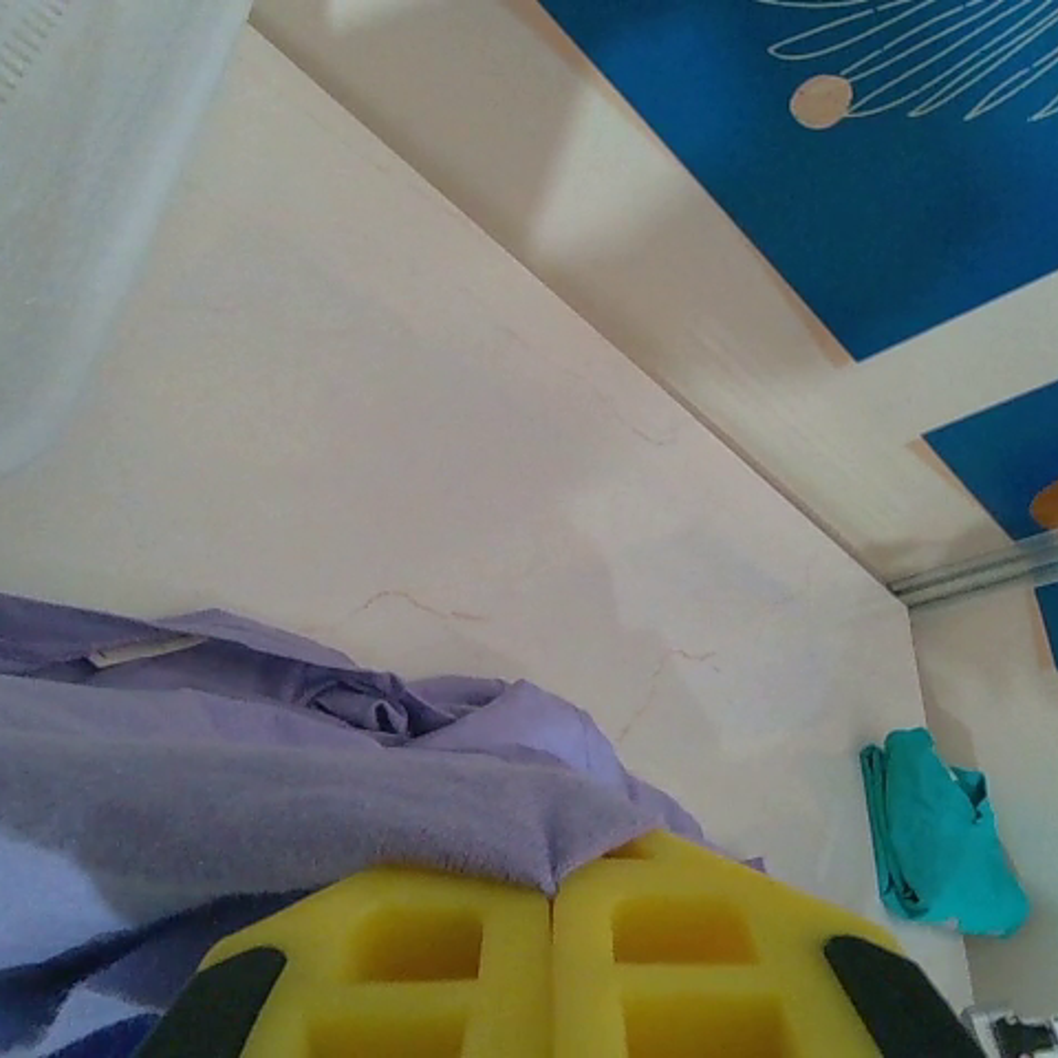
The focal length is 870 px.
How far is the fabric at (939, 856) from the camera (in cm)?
75.5
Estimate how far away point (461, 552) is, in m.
0.470
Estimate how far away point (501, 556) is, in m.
0.494
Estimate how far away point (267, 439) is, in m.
0.399
